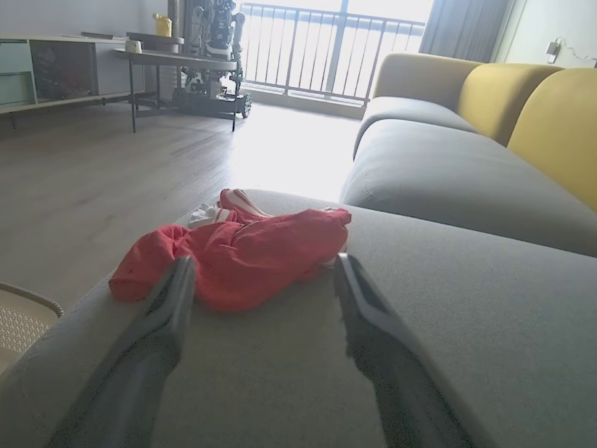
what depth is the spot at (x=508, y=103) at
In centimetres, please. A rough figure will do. Approx. 176 centimetres.
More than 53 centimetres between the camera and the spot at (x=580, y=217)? Yes.
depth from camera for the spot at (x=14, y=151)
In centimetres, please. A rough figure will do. Approx. 164 centimetres.
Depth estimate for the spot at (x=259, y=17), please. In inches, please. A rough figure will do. Approx. 155 inches.
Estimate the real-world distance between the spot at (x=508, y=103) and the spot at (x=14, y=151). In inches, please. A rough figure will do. Approx. 96 inches.
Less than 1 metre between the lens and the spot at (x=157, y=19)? No.
